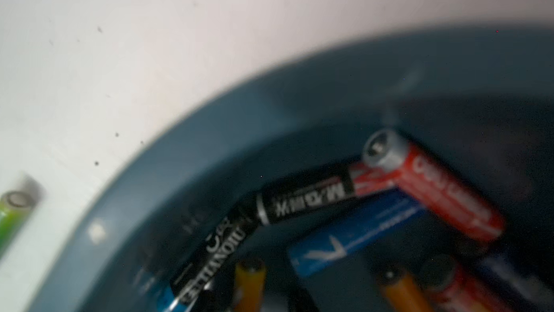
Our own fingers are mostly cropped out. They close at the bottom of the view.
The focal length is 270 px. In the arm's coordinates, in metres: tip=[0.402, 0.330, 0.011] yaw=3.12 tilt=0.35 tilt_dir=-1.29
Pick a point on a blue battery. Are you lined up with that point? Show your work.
Blue battery: pixel (355, 230)
Going straight down, the gripper lands at: (247, 305)
Error right in the image: about 0.033 m
Error up in the image: about 0.030 m
Image right, in the arm's axes = (cos(yaw), sin(yaw)) = (cos(3.12), sin(3.12)) = (-1.000, 0.022)
Image up, in the arm's axes = (-sin(yaw), cos(yaw)) = (-0.022, -1.000)
Move = error right * image right + error up * image up = 0.033 * (-1.000, 0.022) + 0.030 * (-0.022, -1.000) = (-0.034, -0.029) m
Goal = tip + move = (0.402, 0.330) + (-0.034, -0.029) = (0.368, 0.301) m
Distance to move = sqrt((-0.034)^2 + (-0.029)^2) = 0.045 m
Lined up (within 0.02 m)? 0.045 >= 0.02, so no
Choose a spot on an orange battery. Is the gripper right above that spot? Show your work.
Orange battery: pixel (401, 290)
Going straight down, the gripper lands at: (247, 305)
Error right in the image: about 0.047 m
Error up in the image: about 0.014 m
Image right, in the arm's axes = (cos(yaw), sin(yaw)) = (cos(3.12), sin(3.12)) = (-1.000, 0.022)
Image up, in the arm's axes = (-sin(yaw), cos(yaw)) = (-0.022, -1.000)
Move = error right * image right + error up * image up = 0.047 * (-1.000, 0.022) + 0.014 * (-0.022, -1.000) = (-0.047, -0.013) m
Goal = tip + move = (0.402, 0.330) + (-0.047, -0.013) = (0.355, 0.317) m
Distance to move = sqrt((-0.047)^2 + (-0.013)^2) = 0.049 m
Lined up (within 0.02 m)? 0.049 >= 0.02, so no
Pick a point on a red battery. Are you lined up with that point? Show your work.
Red battery: pixel (403, 164)
Going straight down, the gripper lands at: (247, 305)
Error right in the image: about 0.043 m
Error up in the image: about 0.050 m
Image right, in the arm's axes = (cos(yaw), sin(yaw)) = (cos(3.12), sin(3.12)) = (-1.000, 0.022)
Image up, in the arm's axes = (-sin(yaw), cos(yaw)) = (-0.022, -1.000)
Move = error right * image right + error up * image up = 0.043 * (-1.000, 0.022) + 0.050 * (-0.022, -1.000) = (-0.044, -0.049) m
Goal = tip + move = (0.402, 0.330) + (-0.044, -0.049) = (0.358, 0.281) m
Distance to move = sqrt((-0.044)^2 + (-0.049)^2) = 0.066 m
Lined up (within 0.02 m)? 0.066 >= 0.02, so no
